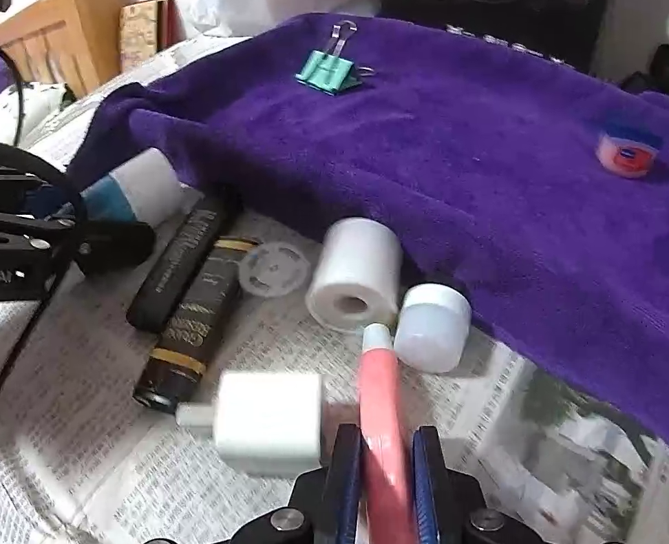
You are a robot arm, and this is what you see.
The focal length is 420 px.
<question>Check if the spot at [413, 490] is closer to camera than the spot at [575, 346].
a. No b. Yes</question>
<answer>b. Yes</answer>
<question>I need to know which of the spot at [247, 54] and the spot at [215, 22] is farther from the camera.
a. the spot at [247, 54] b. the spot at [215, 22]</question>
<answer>b. the spot at [215, 22]</answer>
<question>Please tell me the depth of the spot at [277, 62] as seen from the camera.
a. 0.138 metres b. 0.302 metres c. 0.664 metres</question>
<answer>b. 0.302 metres</answer>
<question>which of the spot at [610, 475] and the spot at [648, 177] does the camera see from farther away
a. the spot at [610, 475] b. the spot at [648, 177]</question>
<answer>b. the spot at [648, 177]</answer>
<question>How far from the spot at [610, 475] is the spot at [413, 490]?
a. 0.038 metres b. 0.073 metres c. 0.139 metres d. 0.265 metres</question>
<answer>b. 0.073 metres</answer>
